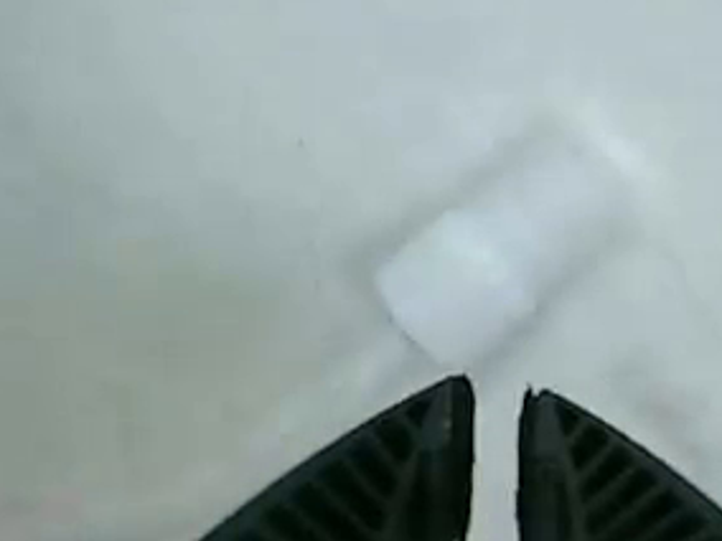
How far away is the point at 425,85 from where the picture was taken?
0.660 ft

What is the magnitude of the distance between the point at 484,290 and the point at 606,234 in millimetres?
25

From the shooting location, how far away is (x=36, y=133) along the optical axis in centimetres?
22.2

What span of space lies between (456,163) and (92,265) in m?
0.07

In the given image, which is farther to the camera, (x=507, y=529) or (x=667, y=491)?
(x=507, y=529)

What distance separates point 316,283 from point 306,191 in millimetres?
17

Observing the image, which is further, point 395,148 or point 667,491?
point 395,148

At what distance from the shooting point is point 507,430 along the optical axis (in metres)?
0.21

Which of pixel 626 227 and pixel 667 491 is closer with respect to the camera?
pixel 667 491

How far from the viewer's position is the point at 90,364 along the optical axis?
230mm

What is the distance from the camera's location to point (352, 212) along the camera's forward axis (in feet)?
0.69

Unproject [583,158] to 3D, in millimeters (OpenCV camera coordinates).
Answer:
(38, -20, 197)

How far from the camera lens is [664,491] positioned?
112mm

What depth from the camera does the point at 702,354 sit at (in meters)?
0.20

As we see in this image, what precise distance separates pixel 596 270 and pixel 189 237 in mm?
75

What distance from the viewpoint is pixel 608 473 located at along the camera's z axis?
0.12 m

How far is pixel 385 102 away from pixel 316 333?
0.04 metres

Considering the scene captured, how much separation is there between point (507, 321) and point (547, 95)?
0.04 meters

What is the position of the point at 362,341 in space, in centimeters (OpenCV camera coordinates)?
(0.0, 1.3, 21.5)

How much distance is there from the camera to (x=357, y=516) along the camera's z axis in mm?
114

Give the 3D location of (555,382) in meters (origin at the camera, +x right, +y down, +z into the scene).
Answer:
(0.035, 0.021, 0.208)
